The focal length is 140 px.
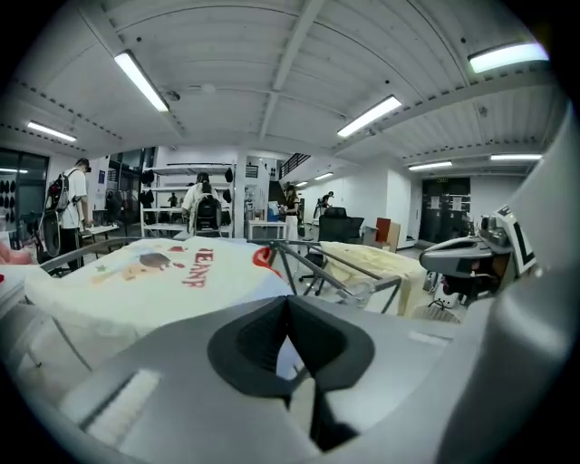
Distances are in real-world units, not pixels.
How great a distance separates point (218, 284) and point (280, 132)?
3.54m

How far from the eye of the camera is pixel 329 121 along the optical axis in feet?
7.41

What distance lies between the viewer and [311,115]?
2127mm

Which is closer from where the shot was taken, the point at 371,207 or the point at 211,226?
the point at 211,226

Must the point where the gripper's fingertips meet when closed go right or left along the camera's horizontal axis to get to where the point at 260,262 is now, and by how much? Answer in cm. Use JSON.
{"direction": "left", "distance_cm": 7.3}

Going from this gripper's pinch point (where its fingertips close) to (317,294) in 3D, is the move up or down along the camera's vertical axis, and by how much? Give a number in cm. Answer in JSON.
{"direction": "down", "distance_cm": 79.2}

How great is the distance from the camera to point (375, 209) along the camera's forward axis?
355.7 cm

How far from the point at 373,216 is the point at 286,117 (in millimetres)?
3454

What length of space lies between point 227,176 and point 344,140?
2.90 metres

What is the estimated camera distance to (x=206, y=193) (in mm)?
1360

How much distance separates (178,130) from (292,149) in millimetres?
2733

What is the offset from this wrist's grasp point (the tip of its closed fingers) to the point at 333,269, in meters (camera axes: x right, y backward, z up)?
(0.201, -0.448, -0.128)

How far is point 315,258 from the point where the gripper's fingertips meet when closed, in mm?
1644

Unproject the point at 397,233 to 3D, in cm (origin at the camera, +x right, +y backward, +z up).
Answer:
(318.3, -324.9, -15.6)

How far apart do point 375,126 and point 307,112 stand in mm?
1379

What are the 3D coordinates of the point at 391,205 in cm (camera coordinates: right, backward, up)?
(298.4, -327.6, 64.3)

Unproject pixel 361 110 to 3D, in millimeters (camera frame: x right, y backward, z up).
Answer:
(1299, -1728, 2033)

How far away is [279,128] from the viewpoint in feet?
8.73

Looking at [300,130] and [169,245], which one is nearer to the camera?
[169,245]

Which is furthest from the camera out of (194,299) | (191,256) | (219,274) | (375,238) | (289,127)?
(375,238)

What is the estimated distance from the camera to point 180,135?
2.27 m

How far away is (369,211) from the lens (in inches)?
148.60

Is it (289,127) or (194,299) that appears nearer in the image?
(194,299)

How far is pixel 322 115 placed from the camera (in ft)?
6.87

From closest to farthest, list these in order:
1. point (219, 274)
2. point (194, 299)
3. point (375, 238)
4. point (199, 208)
point (194, 299) → point (219, 274) → point (199, 208) → point (375, 238)

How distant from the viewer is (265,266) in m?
0.32

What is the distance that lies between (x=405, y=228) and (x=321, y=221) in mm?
3745
